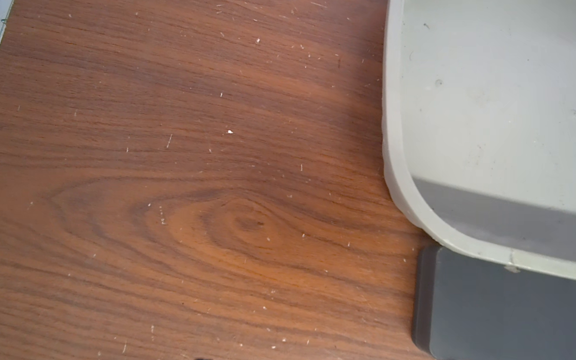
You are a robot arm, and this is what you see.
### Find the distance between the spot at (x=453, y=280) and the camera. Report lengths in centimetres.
About 17.8 centimetres.

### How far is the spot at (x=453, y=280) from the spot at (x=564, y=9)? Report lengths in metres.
About 0.248 metres.

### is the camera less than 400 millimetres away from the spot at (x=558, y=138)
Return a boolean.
True

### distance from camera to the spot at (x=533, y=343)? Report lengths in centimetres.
About 17.2 centimetres.

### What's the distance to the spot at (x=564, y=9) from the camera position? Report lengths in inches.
About 9.1 inches.

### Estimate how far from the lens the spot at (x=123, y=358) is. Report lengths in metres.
About 0.197 metres.

